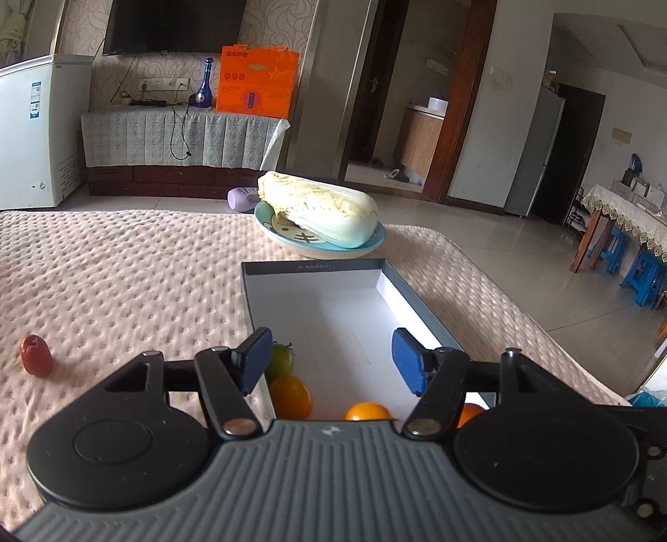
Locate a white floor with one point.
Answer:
(333, 316)

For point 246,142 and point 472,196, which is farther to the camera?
point 472,196

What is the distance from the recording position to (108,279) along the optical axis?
11.57 inches

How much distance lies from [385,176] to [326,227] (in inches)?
109.95

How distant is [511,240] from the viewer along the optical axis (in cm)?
235.5

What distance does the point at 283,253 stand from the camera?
1.383 feet

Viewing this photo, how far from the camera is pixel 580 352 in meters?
1.200

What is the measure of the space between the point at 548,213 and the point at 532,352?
3.930m

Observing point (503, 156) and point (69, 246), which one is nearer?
point (69, 246)

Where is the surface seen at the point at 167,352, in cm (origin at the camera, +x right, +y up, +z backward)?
(-14.5, -8.1, -23.8)

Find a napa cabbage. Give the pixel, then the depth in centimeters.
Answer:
(318, 213), 43.5 centimeters

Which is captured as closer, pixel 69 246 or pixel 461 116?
pixel 69 246

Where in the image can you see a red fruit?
[36,355]

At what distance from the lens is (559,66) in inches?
97.05

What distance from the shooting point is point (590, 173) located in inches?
111.31

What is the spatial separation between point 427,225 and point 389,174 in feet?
3.727

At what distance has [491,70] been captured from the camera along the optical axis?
6.570 ft

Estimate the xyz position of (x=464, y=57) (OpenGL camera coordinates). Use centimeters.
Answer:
(111.9, 172.5, -204.6)

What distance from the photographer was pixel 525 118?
91.70 inches

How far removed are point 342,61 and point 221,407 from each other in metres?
2.203

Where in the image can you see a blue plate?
(321, 245)
